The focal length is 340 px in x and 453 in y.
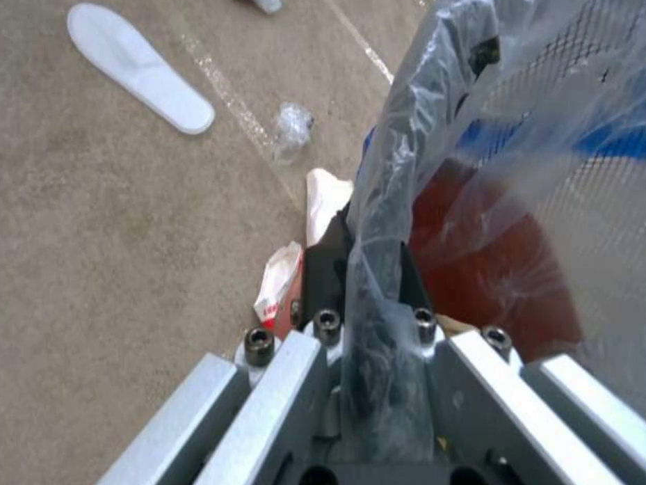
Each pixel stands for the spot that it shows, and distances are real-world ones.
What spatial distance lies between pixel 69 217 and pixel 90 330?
5.06 inches

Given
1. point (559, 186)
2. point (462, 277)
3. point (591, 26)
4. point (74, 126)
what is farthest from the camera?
point (74, 126)

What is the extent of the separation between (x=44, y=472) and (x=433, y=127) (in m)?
0.446

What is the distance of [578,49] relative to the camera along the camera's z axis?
0.472 feet

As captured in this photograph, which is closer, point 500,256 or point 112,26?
point 500,256

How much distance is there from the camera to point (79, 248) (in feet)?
1.452

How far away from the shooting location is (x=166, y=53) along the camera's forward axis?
0.656m

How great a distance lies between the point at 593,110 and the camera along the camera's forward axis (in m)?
0.156

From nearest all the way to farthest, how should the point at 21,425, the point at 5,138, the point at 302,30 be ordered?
the point at 21,425 → the point at 5,138 → the point at 302,30

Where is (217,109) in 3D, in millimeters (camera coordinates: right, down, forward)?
(-205, -194, 657)

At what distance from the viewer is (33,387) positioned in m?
0.364

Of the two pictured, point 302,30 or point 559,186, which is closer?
point 559,186

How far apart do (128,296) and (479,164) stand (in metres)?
0.442

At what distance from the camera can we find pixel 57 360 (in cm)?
38.4

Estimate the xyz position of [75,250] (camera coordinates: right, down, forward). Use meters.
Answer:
(-0.325, 0.008, 0.439)

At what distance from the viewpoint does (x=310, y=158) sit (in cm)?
72.0

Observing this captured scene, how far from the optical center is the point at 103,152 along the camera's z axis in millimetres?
514

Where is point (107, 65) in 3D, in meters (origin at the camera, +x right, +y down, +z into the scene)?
(-0.372, -0.230, 0.576)

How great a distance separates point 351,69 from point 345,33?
13.9 centimetres

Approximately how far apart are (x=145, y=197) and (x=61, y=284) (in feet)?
0.474

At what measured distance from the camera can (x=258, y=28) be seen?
0.829 meters

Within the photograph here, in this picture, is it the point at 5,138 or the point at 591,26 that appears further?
the point at 5,138

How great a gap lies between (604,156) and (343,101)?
749mm
